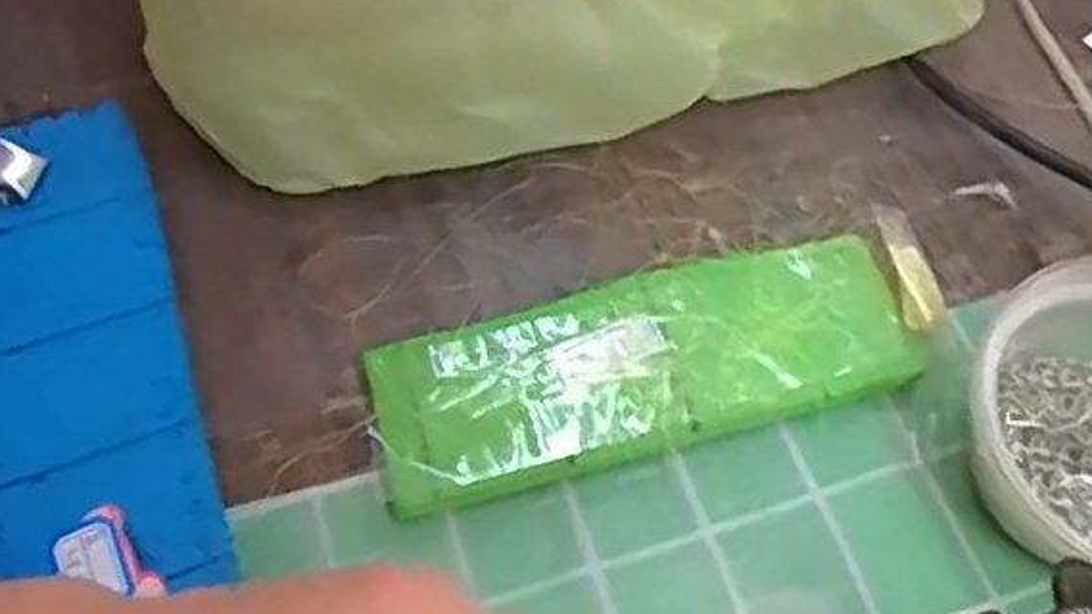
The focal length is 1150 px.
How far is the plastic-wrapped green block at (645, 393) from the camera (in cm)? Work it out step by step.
Edge pixels: (375, 443), (901, 293)
Real size ≈ 18.0 cm
Size in pixels = sqrt((901 - 375)^2 + (443 - 293)^2) = 547 px
Distance = focal length * real size / size in pixels = 1150 * 18.0 / 547 = 37.8 cm
